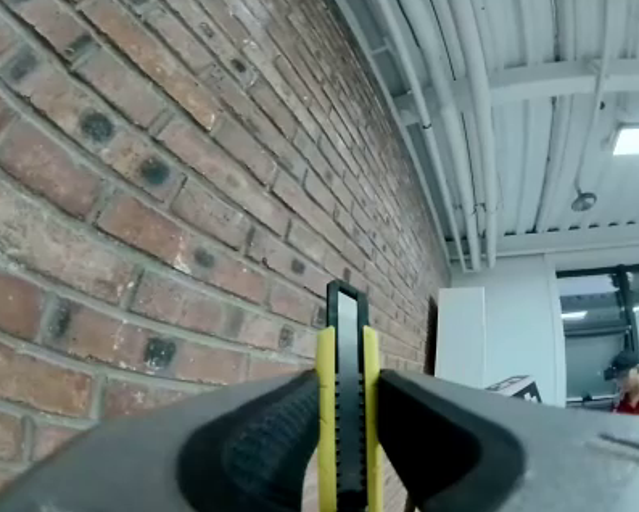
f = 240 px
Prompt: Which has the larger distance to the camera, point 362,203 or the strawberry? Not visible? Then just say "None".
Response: None

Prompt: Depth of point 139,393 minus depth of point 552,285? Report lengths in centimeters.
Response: -159.3 centimetres

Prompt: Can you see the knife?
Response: yes

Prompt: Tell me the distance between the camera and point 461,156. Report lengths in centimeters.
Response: 112.1 centimetres

